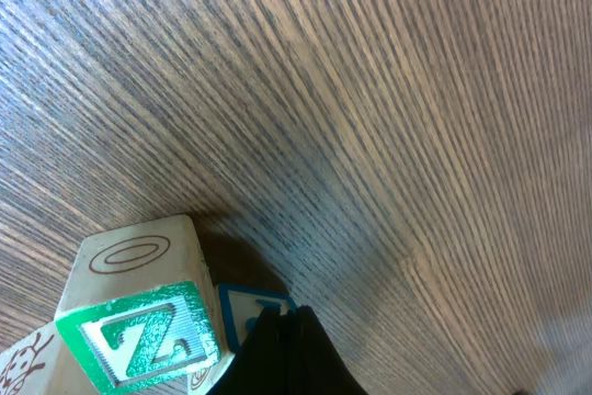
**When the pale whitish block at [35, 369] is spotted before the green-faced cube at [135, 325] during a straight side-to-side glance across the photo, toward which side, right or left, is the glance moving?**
right

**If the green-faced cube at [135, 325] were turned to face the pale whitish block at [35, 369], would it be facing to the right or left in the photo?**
left

